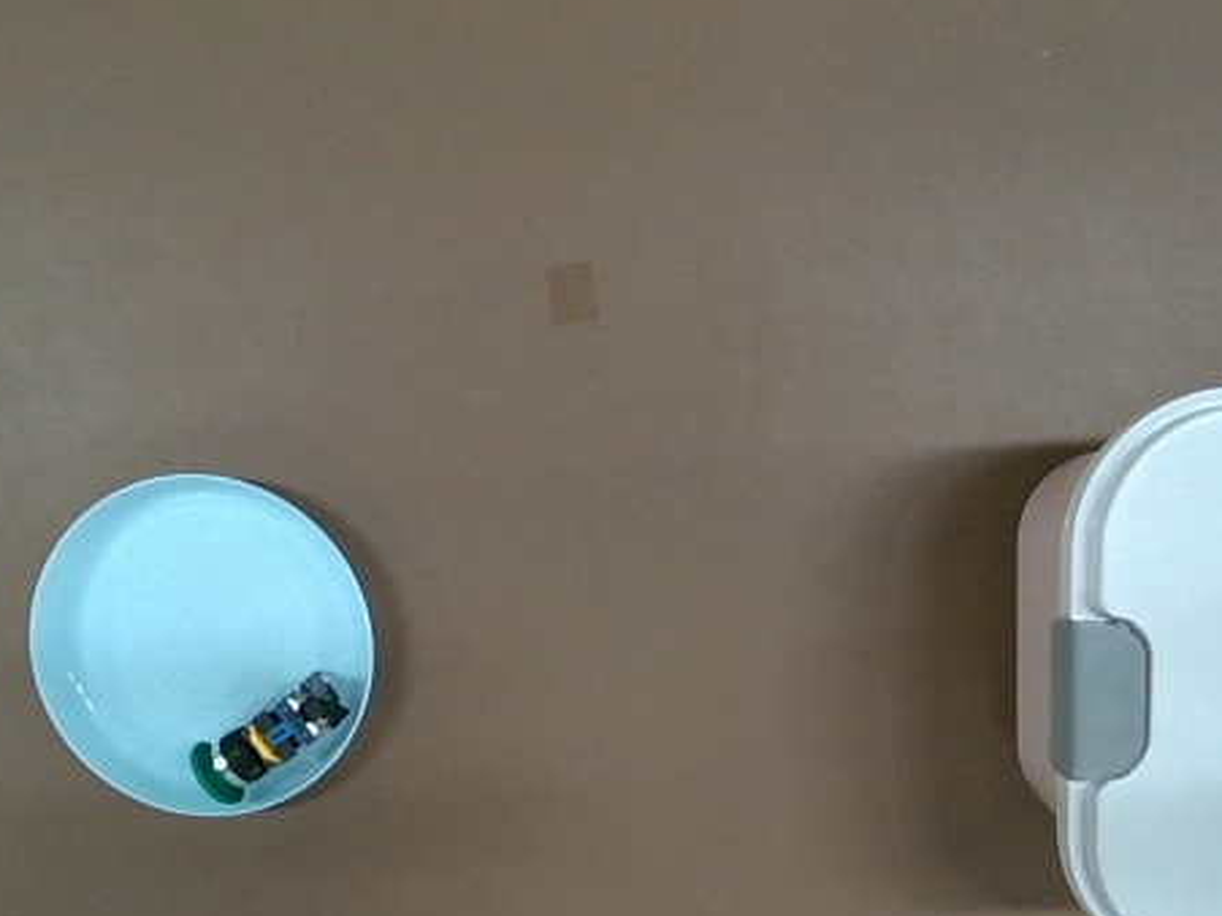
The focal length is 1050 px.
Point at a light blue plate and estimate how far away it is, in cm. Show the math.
Position in the image: (191, 594)
Opposite edges: (31, 644), (372, 644)
Span in pixels = 372 - 31 = 341 px
Actual span ~ 18.3 cm
Distance = focal length * actual span / span in pixels = 1050 * 18.3 / 341 = 56.3 cm
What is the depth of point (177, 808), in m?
0.563
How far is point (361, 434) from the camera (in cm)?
55.7
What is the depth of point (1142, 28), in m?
0.522
